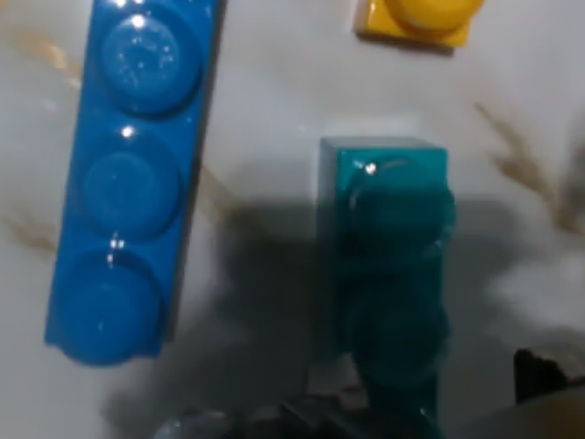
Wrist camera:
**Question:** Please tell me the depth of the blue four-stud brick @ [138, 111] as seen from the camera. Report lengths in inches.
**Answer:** 7.9 in.

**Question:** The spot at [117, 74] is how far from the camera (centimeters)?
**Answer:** 19.2 cm.

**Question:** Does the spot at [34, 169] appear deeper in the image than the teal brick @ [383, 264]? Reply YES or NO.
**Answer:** YES.

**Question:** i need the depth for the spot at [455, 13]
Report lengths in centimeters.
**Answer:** 21.8 cm.

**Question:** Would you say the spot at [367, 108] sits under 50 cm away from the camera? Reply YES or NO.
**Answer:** YES.

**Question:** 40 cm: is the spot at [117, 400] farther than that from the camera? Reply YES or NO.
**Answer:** NO.

